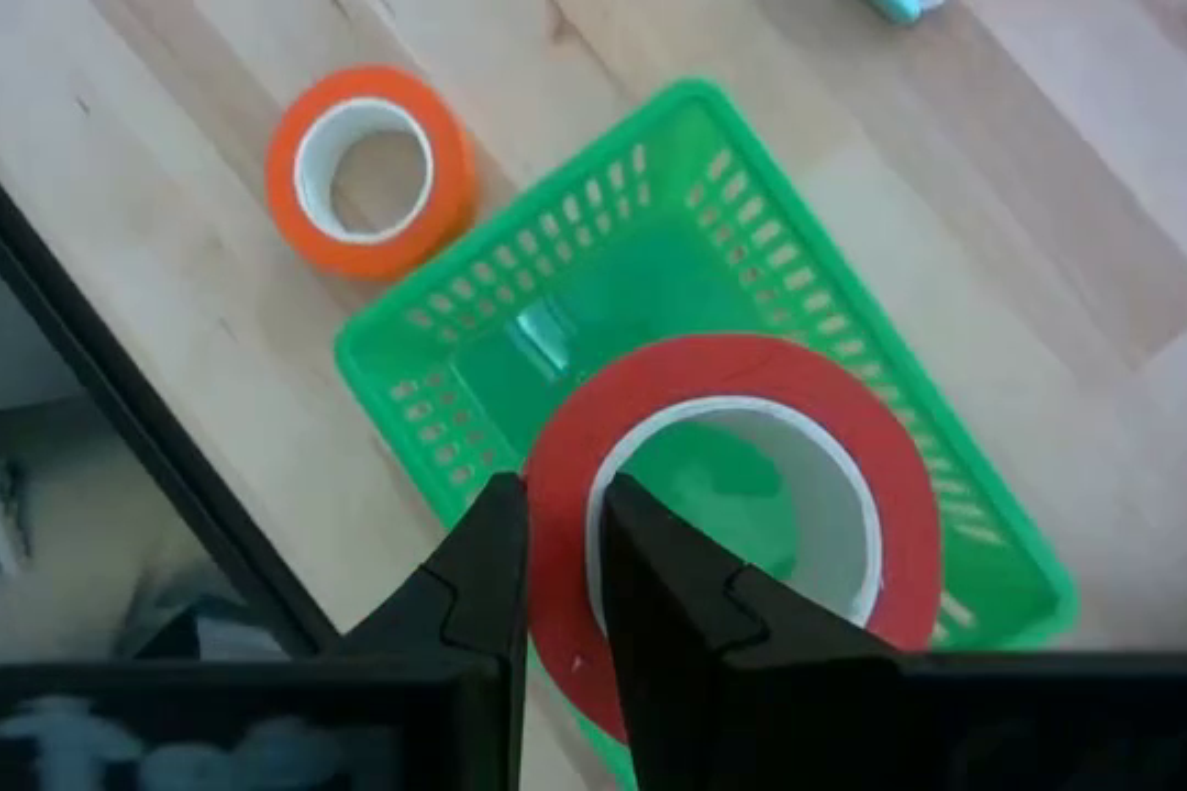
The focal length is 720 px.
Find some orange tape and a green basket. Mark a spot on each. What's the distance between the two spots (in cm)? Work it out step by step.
Orange tape: pixel (365, 99), depth ≈ 21.2 cm
Green basket: pixel (664, 242), depth ≈ 22.5 cm
Difference in the image plane ≈ 10.0 cm
Depth difference = 22.5 - 21.2 = 1.3 cm
Total distance = sqrt(difference in the image plane^2 + depth difference^2) = sqrt(10.0^2 + 1.3^2) = 10.1 cm
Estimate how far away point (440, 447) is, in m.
0.201
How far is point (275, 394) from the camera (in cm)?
24.6
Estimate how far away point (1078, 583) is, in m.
0.220
